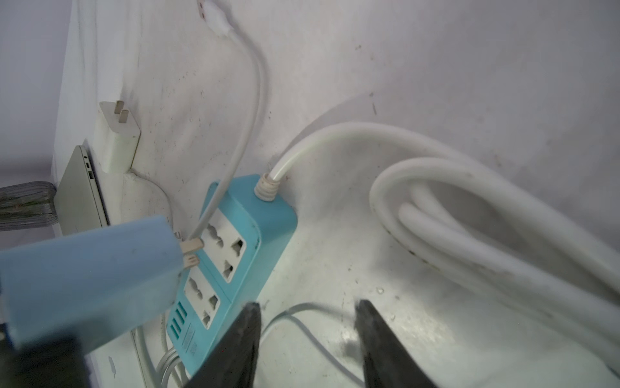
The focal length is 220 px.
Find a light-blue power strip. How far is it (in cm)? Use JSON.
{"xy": [263, 221], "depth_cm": 11.7}
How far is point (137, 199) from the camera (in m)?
0.267
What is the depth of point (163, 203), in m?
0.230
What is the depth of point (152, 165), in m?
0.233
